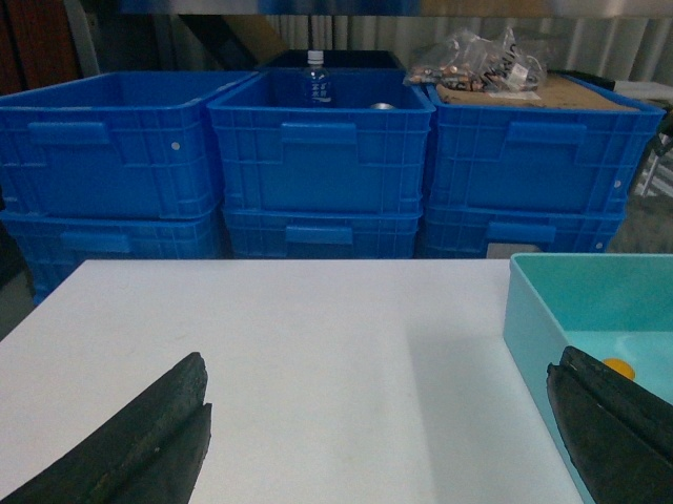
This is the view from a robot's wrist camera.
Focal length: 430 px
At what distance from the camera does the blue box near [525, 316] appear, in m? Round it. about 0.42 m
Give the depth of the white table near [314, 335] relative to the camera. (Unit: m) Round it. about 0.49 m
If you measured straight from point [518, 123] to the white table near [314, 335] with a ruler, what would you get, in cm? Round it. about 41 cm
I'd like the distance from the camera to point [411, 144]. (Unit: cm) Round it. about 60 cm
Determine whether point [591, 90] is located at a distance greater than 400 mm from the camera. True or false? true
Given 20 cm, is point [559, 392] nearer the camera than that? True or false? true
